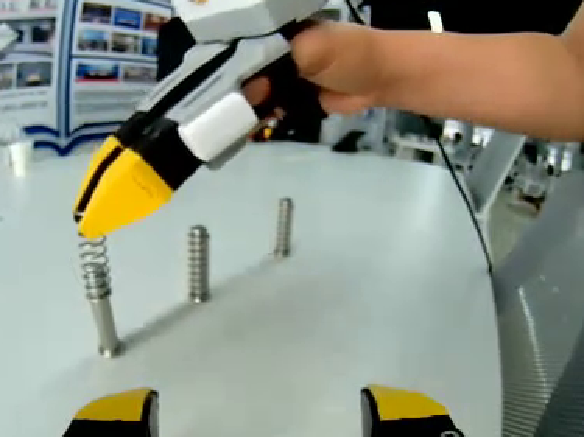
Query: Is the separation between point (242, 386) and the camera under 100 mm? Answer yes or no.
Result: no
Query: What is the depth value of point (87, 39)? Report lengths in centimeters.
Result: 176.5 cm
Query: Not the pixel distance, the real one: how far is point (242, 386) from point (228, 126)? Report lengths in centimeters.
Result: 13.5 cm
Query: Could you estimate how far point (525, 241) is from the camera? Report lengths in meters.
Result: 0.311 m
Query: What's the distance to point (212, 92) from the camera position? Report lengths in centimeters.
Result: 13.2 cm
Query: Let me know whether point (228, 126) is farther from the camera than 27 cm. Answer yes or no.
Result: no
